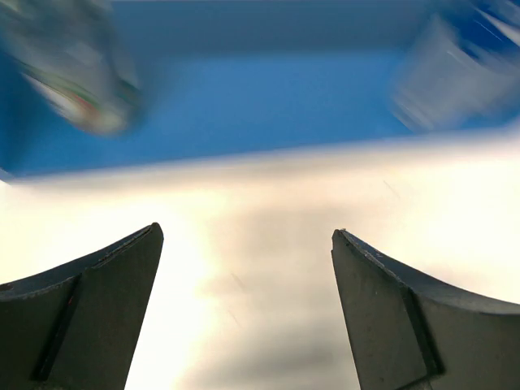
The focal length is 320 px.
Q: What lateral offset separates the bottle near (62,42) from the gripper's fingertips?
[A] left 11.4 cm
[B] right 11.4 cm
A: A
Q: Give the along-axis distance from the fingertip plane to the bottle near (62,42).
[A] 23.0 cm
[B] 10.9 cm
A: B
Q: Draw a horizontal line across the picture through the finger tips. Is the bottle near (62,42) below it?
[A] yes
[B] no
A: B
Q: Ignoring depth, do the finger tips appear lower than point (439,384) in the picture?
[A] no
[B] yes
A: A
